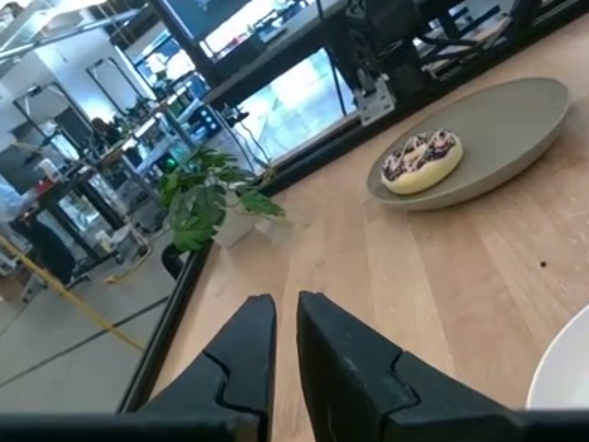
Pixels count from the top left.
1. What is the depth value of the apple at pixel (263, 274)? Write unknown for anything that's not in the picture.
unknown
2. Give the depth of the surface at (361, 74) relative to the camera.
around 69 cm
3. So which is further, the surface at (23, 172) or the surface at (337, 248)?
the surface at (23, 172)
